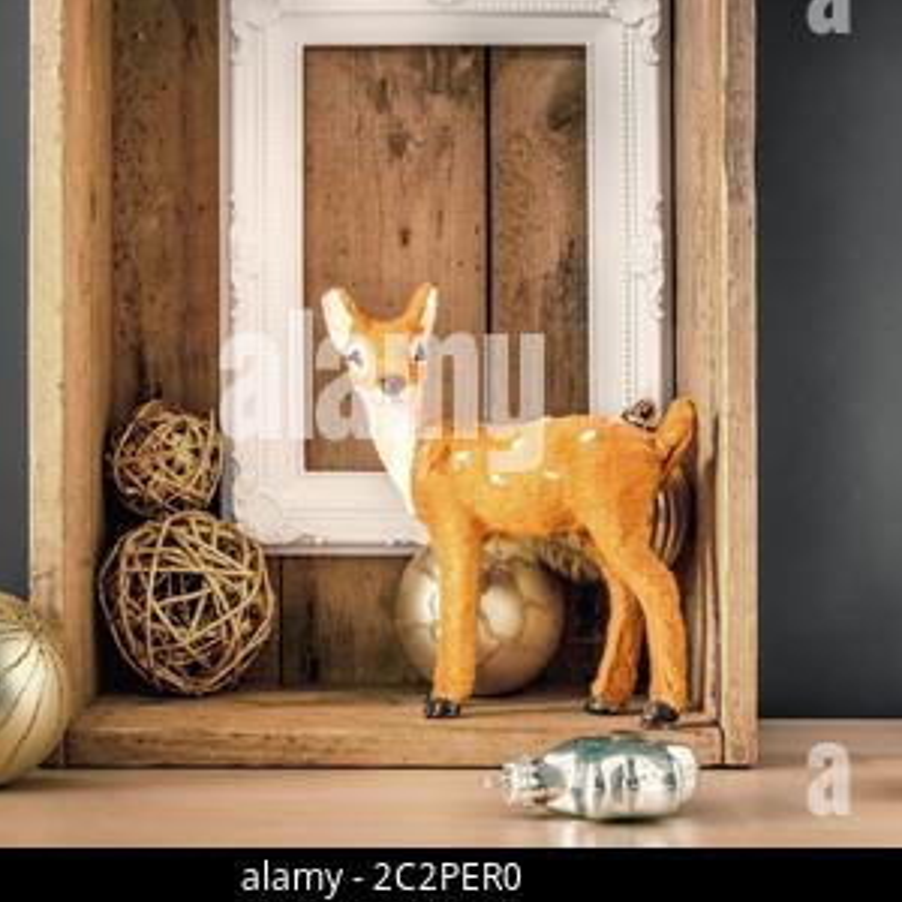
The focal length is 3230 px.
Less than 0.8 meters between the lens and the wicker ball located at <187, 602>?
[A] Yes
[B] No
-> B
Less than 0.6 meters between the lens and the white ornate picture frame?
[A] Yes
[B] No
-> B
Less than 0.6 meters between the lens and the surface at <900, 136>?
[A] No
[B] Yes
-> A
